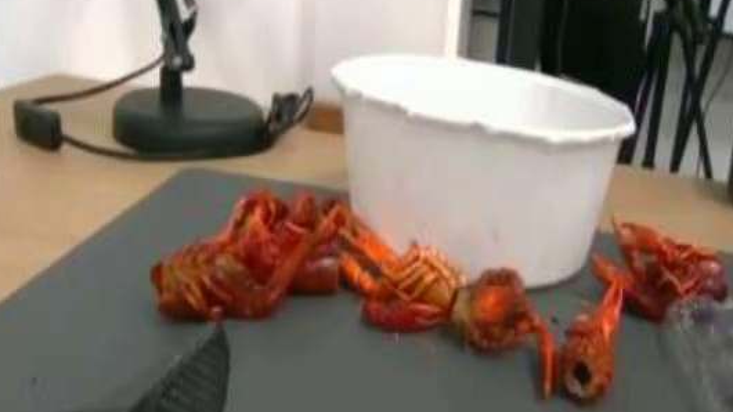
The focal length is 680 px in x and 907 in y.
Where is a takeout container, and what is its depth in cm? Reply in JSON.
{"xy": [477, 161], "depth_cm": 42.3}
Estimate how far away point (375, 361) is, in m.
0.368
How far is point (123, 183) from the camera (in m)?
0.555
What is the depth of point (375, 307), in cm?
39.9
